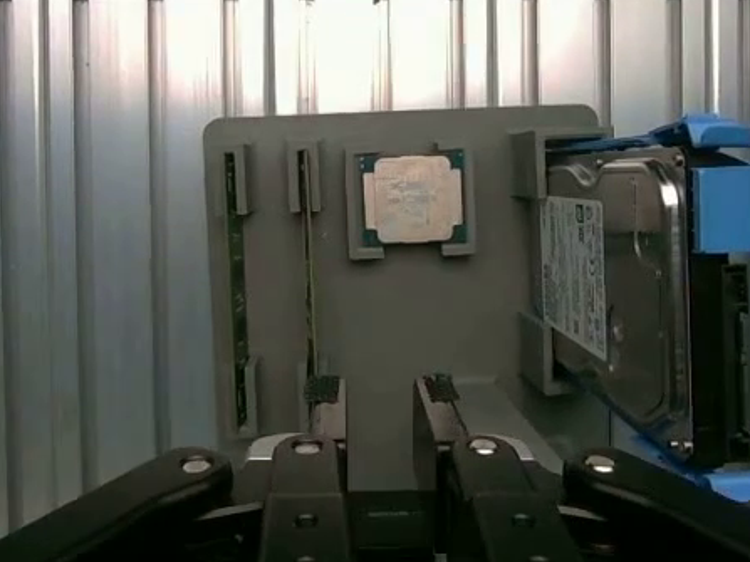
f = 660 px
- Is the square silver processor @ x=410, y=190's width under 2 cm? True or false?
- false
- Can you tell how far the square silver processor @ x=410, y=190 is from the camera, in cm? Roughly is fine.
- 33 cm
